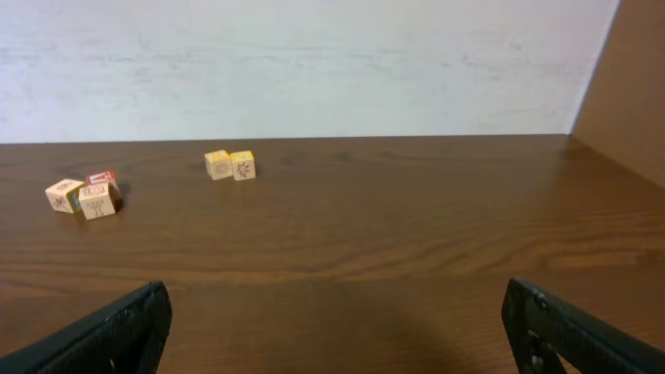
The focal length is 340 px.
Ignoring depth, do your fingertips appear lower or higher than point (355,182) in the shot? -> Lower
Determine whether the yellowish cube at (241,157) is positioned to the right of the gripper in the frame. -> No
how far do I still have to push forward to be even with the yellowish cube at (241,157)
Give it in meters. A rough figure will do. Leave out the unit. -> 0.37
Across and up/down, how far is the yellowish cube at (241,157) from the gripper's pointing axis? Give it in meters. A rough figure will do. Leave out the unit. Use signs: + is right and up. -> [-0.12, -0.09]
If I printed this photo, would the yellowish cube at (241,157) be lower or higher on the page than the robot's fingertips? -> Higher
